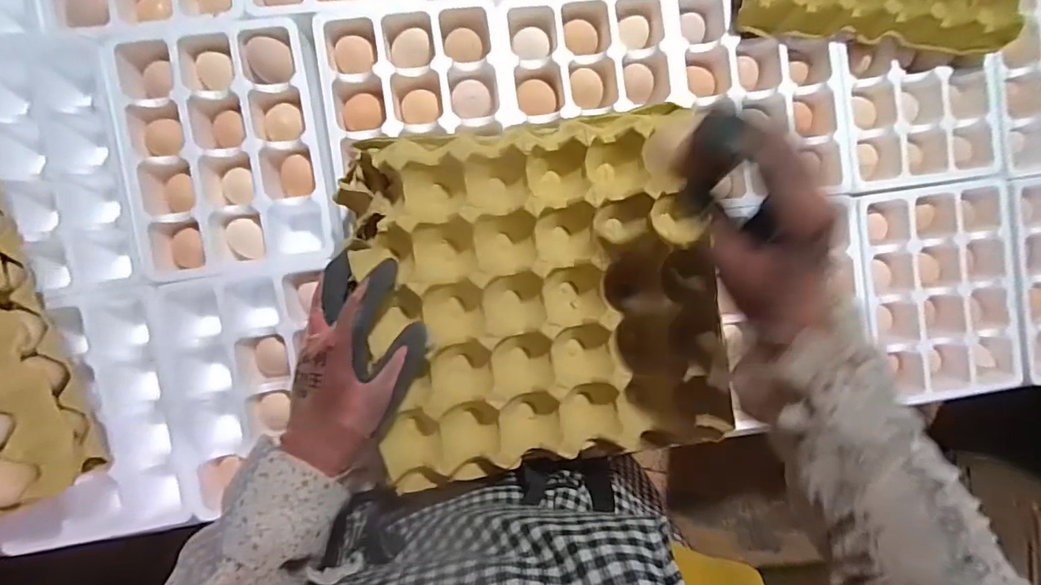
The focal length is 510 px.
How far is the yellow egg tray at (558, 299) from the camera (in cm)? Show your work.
Opposite edges: (340, 280), (702, 229)
True size ≈ 30.5 cm
Size in the image = sqrt((702 - 340)^2 + (280 - 229)^2) = 366 px
Distance = focal length * true size / size in the image = 510 * 30.5 / 366 = 42.5 cm
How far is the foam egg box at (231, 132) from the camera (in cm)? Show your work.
Opposite edges: (198, 28), (238, 270)
True size ≈ 25.3 cm
Size in the image = sqrt((238 - 198)^2 + (270 - 28)^2) = 245 px
Distance = focal length * true size / size in the image = 510 * 25.3 / 245 = 52.7 cm
